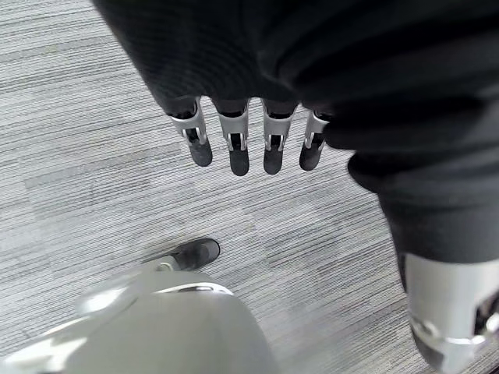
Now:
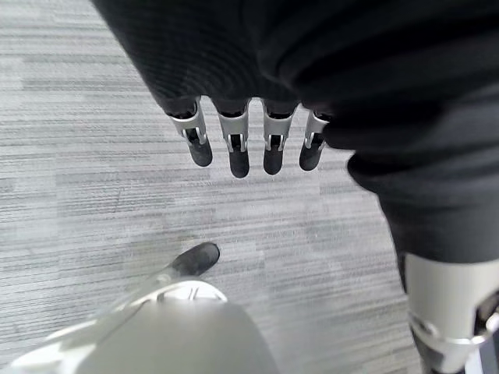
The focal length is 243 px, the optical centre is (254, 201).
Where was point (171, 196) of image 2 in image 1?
[146, 178]
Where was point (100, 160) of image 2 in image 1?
[64, 156]
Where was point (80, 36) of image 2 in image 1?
[13, 32]
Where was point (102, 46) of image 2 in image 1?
[37, 37]
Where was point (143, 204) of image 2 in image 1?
[119, 191]
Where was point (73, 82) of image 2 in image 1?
[16, 81]
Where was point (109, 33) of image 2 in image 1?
[41, 22]
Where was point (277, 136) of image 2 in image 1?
on the gripper
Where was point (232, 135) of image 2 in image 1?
on the gripper
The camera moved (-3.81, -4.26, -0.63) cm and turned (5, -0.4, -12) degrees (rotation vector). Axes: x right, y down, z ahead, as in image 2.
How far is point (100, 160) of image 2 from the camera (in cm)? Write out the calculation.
Same point in image 1: (64, 156)
Lens distortion: small
With the camera's turn undone = (64, 156) rotated by (-5, 0.4, 12) degrees = (81, 140)
Parallax in y = 140 - 160 = -20 px
Pixels from centre = 140 - 201 = -61 px
Depth = (focal length · move down - pixels from centre · move ahead) / parallax = (243 · (-4.26) - (-61) · (-0.63)) / (-20) = (-1035.18 - 38.43) / (-20) = -1073.61 / (-20) = 53.7 cm
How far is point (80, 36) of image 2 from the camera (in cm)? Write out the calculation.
Same point in image 1: (13, 32)
Lens distortion: too large to triangulate
Depth ≈ 56.0 cm
